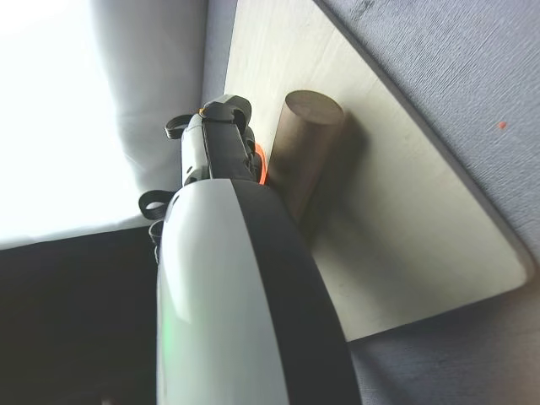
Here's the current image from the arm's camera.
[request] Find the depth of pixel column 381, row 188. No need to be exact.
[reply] Estimated at 11 centimetres.
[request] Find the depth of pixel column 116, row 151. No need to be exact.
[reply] Estimated at 37 centimetres.
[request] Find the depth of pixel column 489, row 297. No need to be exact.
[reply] Estimated at 8 centimetres.
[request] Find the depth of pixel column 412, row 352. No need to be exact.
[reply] Estimated at 12 centimetres.
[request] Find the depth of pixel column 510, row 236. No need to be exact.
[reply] Estimated at 8 centimetres.
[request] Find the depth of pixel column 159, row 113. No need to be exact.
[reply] Estimated at 34 centimetres.
